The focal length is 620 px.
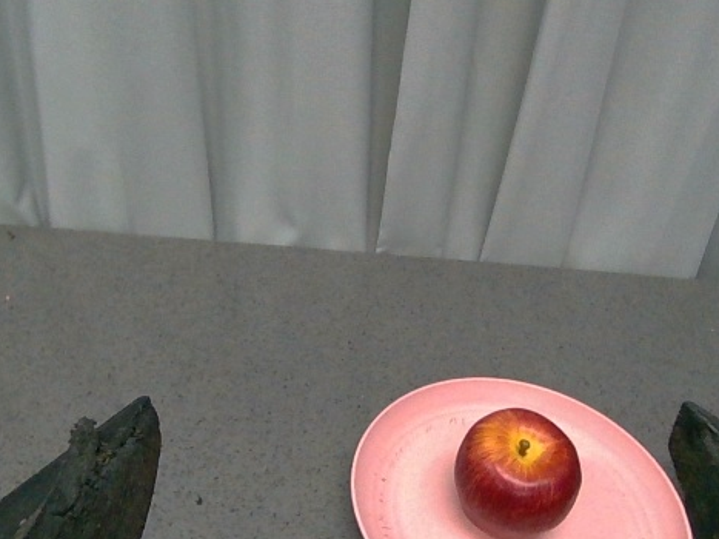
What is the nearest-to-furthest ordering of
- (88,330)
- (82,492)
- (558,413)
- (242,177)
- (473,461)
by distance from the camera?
(82,492)
(473,461)
(558,413)
(88,330)
(242,177)

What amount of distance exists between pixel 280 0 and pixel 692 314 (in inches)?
21.75

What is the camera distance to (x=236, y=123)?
70.0 centimetres

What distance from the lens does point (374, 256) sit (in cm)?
74.6

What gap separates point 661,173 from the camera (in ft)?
2.258

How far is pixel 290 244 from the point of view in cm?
76.7

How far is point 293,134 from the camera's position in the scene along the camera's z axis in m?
0.695

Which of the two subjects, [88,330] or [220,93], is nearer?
[88,330]

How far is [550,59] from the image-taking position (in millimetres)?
624

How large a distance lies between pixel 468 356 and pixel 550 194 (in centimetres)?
23.4

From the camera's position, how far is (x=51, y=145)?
28.21 inches

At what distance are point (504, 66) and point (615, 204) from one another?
207mm

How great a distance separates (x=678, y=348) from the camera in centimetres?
62.1

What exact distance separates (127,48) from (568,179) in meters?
0.498

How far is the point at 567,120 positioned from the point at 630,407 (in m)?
0.304

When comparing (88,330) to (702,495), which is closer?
(702,495)

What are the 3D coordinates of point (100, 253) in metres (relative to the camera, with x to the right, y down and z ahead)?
(-0.302, -0.019, 0.716)

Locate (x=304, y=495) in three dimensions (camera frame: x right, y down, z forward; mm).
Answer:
(-40, 162, 430)

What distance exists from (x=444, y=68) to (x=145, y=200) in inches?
15.04

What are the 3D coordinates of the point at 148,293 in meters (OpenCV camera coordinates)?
(-0.224, 0.026, 0.650)

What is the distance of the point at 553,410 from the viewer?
0.495 meters

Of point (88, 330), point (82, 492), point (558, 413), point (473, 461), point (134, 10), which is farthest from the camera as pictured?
point (134, 10)

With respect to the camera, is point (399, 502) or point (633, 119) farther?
point (633, 119)
